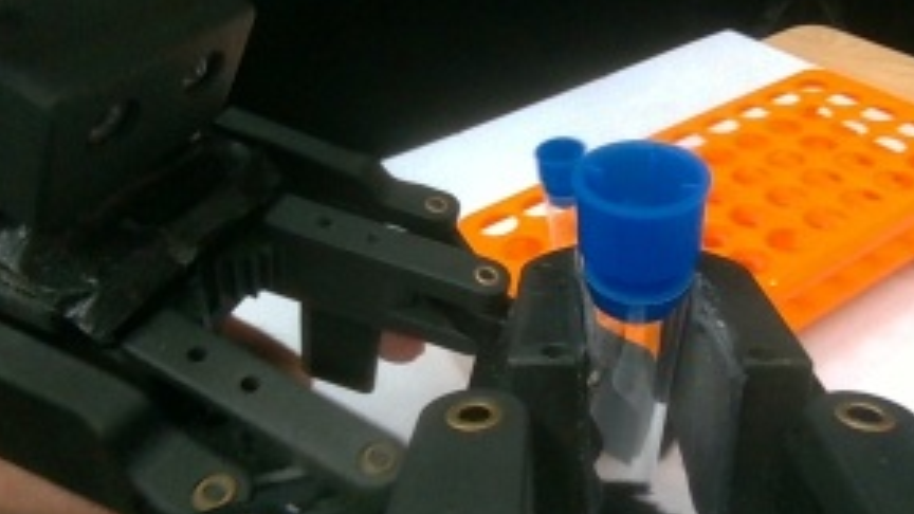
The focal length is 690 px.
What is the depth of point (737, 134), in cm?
35.3
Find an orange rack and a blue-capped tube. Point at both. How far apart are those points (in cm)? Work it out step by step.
Orange rack: at (848, 172), depth: about 31.6 cm
Blue-capped tube: at (639, 179), depth: about 8.1 cm
Difference across the image: about 12.9 cm
Depth difference = 31.6 - 8.1 = 23.5 cm
Distance = sqrt(difference across the image^2 + depth difference^2) = sqrt(12.9^2 + 23.5^2) = 26.8 cm
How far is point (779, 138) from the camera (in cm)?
34.7
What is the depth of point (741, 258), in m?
0.285
